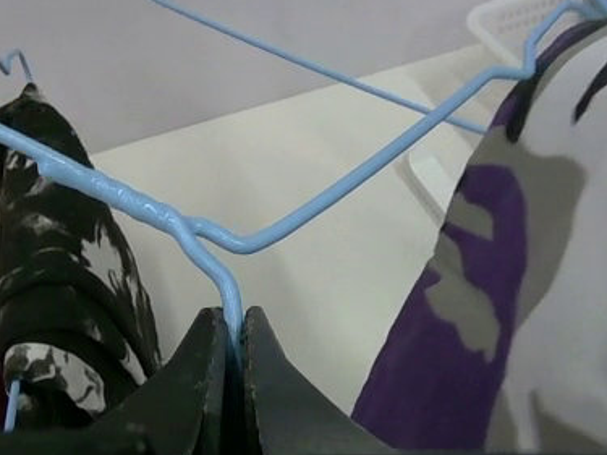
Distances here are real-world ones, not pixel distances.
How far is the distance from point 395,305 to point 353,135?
0.784 feet

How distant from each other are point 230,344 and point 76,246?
9.11 inches

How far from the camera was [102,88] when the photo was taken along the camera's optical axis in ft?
2.260

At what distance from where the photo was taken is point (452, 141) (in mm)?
729

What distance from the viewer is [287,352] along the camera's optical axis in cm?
56.2

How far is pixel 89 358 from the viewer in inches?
11.77

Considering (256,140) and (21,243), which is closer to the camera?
(21,243)

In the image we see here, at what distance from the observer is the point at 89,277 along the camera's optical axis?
1.051ft

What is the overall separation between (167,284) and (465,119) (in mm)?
390

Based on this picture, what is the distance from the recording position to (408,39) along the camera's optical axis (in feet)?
2.627

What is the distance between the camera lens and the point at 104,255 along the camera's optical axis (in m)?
0.361

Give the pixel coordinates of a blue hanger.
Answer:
(91, 187)

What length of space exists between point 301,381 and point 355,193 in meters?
0.590

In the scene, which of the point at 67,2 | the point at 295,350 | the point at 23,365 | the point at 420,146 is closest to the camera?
the point at 23,365

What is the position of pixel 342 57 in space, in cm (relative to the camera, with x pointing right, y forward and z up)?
(4.5, 78.3, 20.6)

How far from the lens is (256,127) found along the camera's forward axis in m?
0.763

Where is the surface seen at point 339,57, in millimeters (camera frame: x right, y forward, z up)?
(41, 781, 206)

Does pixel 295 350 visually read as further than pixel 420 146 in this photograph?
No
